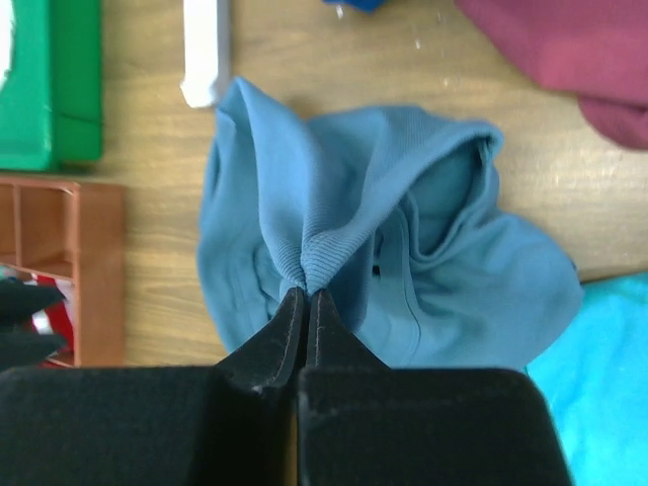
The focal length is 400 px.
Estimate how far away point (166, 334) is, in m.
0.383
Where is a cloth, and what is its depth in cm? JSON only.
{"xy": [368, 205], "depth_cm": 18.0}
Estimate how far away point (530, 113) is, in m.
0.245
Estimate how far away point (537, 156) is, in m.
0.245
